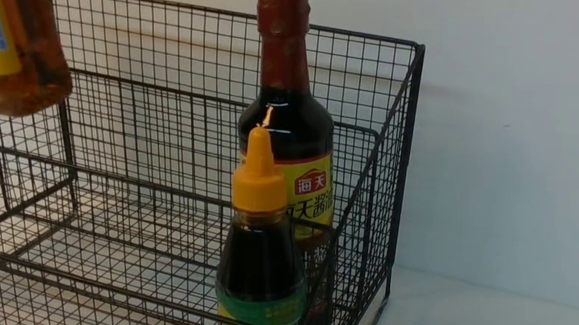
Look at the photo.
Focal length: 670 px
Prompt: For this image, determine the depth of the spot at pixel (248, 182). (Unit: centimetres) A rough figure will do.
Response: approximately 38 centimetres

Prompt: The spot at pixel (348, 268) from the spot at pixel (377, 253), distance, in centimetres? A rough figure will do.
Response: approximately 6 centimetres

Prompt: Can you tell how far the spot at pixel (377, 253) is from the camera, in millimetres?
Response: approximately 570 millimetres

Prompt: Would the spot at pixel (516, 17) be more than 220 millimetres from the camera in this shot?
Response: yes

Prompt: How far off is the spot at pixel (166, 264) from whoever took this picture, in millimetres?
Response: approximately 654 millimetres

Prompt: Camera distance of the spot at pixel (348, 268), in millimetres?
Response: approximately 519 millimetres

